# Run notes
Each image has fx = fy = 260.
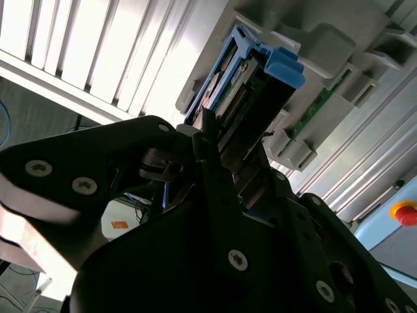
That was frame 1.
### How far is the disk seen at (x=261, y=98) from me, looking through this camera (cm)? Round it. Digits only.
12

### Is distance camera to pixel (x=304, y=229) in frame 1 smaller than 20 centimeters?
Yes

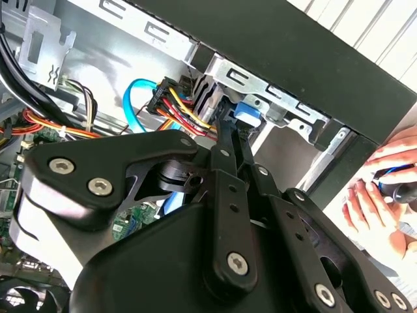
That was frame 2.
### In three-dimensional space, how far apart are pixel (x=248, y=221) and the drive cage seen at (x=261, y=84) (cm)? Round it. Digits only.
9

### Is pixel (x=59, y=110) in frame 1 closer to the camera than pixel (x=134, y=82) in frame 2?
No

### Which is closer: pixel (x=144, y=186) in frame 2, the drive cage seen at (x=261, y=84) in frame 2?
pixel (x=144, y=186) in frame 2

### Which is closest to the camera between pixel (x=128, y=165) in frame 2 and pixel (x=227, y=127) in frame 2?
pixel (x=128, y=165) in frame 2

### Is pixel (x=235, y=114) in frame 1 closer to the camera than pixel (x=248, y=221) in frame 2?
No

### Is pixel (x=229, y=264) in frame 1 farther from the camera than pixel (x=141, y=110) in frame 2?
No

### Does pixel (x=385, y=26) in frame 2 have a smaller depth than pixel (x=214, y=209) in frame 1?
No

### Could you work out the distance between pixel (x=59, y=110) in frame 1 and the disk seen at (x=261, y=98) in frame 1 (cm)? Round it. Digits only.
139

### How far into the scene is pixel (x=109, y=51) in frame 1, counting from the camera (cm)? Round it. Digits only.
32

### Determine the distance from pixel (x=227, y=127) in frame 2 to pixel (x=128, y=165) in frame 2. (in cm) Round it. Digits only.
8

